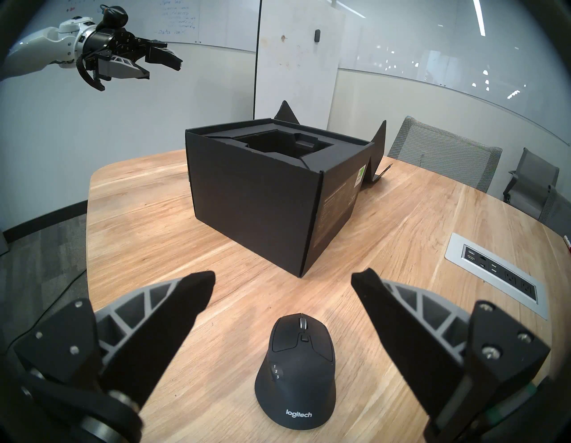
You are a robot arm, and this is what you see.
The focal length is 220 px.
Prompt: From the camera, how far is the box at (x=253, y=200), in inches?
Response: 10.9 inches

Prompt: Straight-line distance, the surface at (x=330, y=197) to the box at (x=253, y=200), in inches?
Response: 3.8 inches

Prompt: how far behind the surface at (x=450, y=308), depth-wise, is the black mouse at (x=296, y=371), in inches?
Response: 3.7 inches

